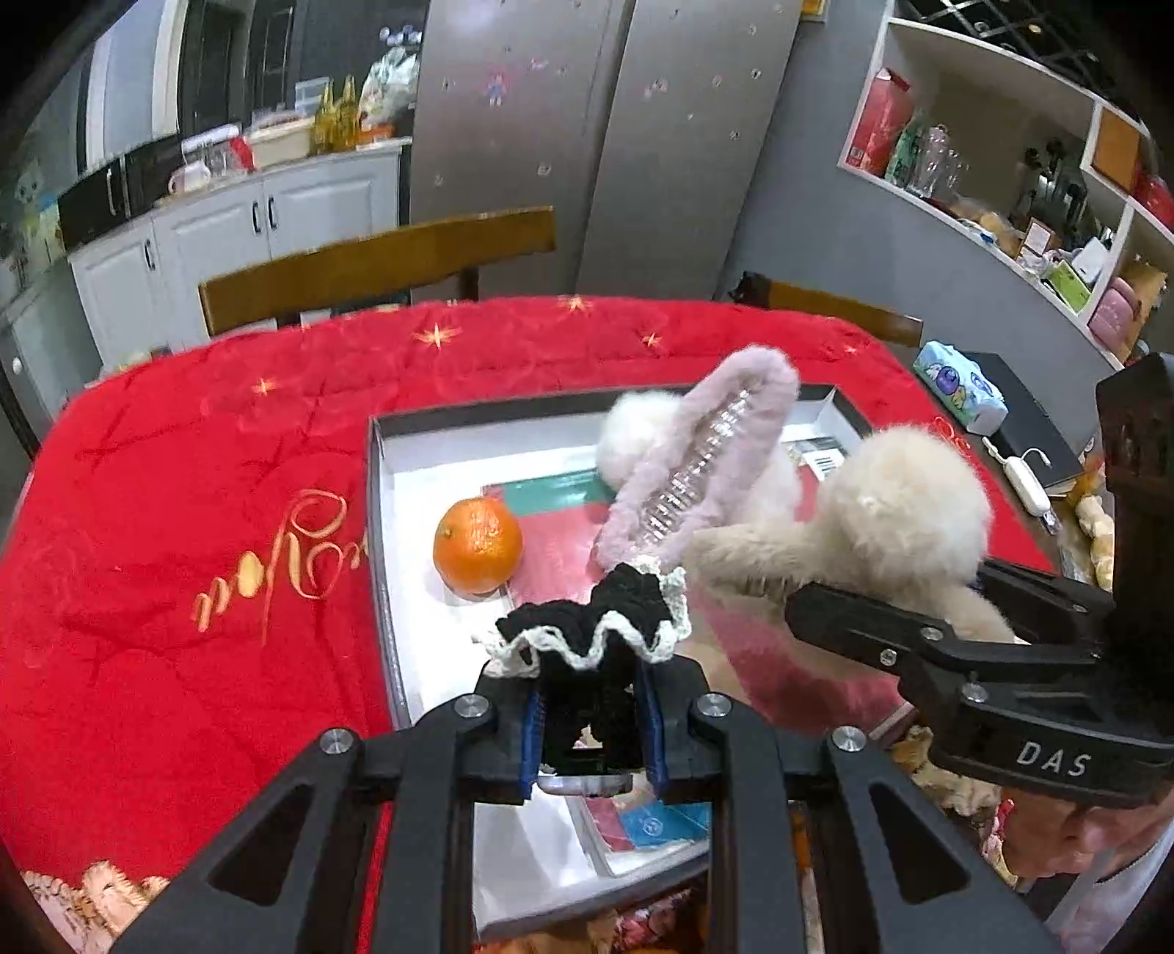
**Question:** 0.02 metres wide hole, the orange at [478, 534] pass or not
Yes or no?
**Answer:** no

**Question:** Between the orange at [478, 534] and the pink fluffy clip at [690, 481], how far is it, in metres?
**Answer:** 0.091 metres

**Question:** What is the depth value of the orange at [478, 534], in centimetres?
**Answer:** 16.8 centimetres

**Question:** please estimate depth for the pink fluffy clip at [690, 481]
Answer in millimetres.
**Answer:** 190 millimetres

